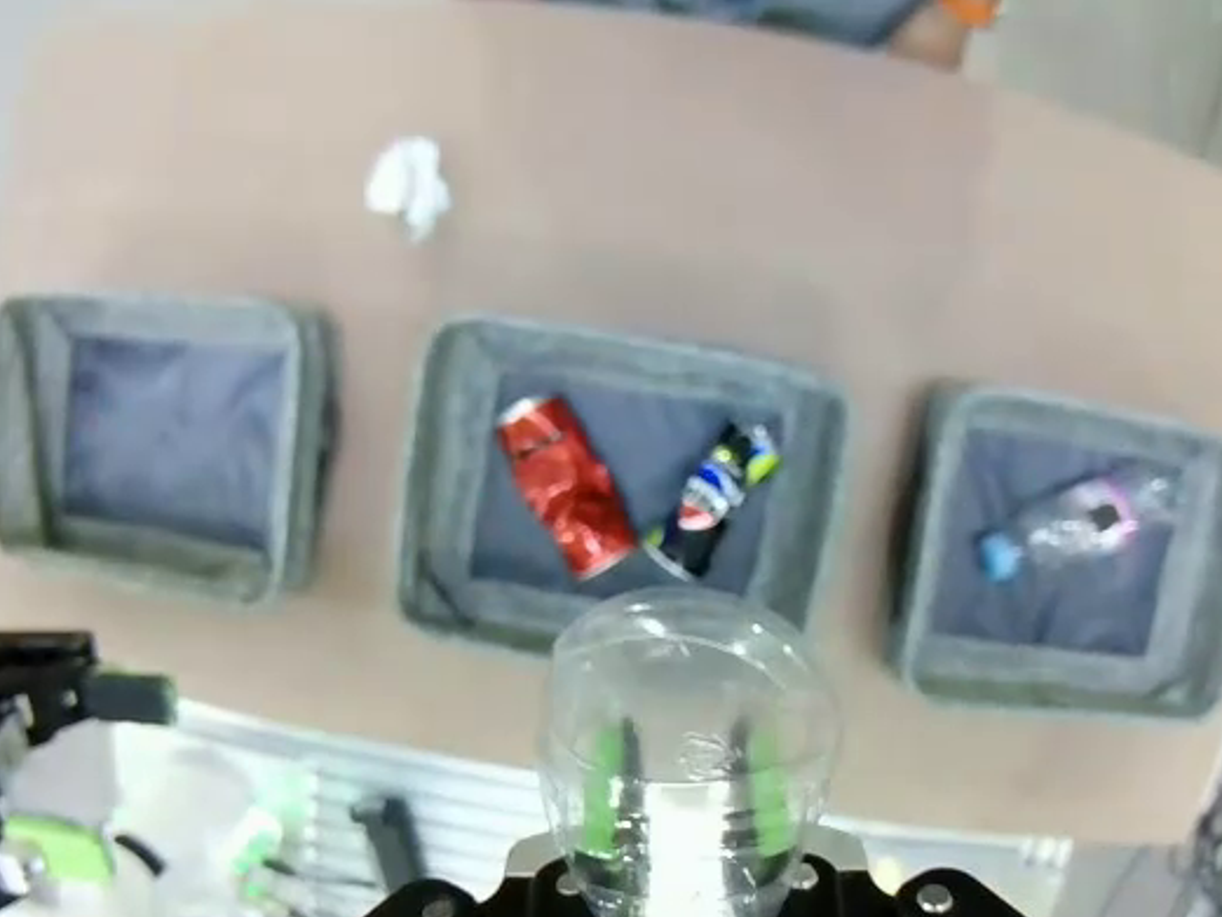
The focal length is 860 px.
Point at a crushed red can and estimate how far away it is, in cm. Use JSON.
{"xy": [564, 484], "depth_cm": 58.2}
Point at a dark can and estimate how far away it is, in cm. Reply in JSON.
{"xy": [747, 456], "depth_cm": 56.4}
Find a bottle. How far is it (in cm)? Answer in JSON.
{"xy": [1096, 514], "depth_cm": 55.7}
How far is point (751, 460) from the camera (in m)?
0.565
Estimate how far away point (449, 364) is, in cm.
59.2
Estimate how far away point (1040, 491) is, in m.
0.604
